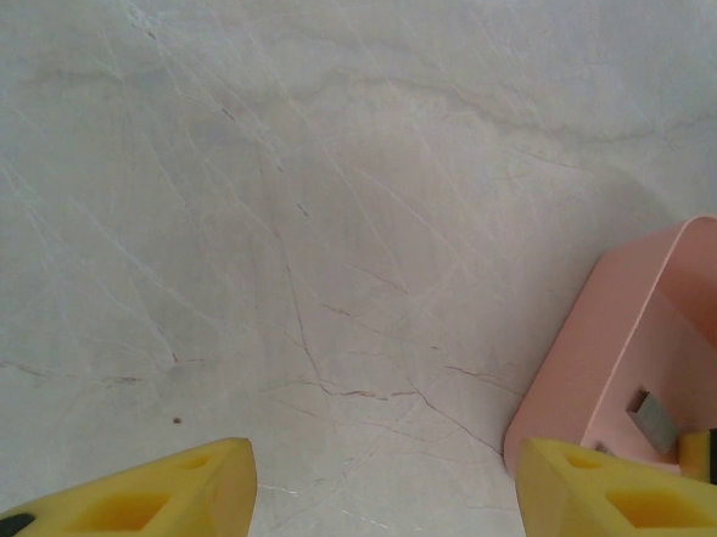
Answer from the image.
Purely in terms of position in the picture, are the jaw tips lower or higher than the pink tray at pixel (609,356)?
lower
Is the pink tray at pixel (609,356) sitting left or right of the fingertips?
right
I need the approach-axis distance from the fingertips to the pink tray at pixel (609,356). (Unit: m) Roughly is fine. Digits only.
0.06
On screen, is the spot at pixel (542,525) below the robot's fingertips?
yes
